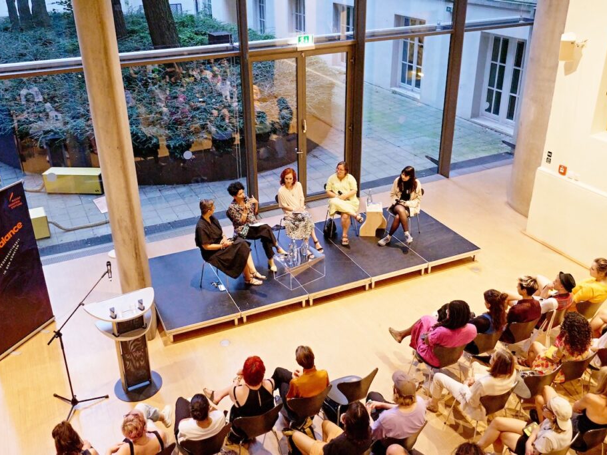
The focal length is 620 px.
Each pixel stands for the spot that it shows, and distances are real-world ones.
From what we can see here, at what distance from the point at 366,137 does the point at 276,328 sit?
4.12m

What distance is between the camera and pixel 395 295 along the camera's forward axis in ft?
23.9

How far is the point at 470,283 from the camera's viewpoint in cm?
748

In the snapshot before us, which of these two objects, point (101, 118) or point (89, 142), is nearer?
point (101, 118)

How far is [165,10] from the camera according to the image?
758 centimetres

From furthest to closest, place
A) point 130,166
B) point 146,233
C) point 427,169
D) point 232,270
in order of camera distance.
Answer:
point 427,169 > point 146,233 > point 232,270 > point 130,166

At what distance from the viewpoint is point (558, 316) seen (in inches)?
236

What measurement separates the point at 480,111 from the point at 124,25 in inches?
296

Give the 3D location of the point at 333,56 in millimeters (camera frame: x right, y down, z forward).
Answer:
(428, -2438, 8853)

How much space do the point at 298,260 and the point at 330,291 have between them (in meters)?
0.62

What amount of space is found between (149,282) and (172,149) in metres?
2.66

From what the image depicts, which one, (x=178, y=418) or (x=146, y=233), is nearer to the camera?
(x=178, y=418)

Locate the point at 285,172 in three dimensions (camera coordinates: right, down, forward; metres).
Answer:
(-0.22, -0.67, 7.49)

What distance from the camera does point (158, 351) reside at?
6.34 meters

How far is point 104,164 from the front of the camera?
5.54 m

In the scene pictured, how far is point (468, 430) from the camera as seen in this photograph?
5362 mm

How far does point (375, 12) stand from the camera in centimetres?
880

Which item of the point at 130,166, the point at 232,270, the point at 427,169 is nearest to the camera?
the point at 130,166

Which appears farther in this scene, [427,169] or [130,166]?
[427,169]

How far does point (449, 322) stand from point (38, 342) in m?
4.23

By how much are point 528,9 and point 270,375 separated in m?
7.73

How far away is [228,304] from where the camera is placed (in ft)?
22.2

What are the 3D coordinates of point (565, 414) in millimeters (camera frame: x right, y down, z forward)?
(1775, 1265, 4228)
